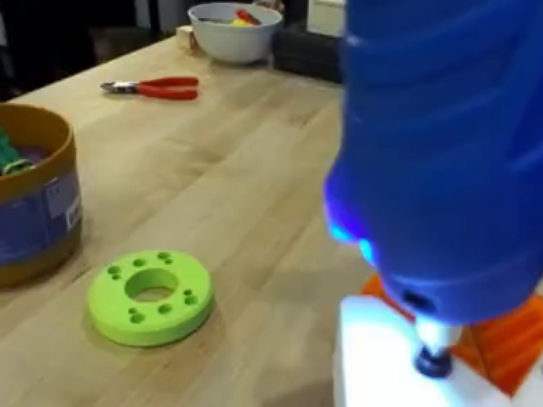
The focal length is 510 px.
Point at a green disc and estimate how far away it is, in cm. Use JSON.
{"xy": [140, 323], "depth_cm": 35.8}
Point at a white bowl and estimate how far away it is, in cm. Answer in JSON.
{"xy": [237, 44], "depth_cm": 80.3}
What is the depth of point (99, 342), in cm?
35.9
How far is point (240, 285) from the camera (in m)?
0.42
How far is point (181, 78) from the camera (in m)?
0.75
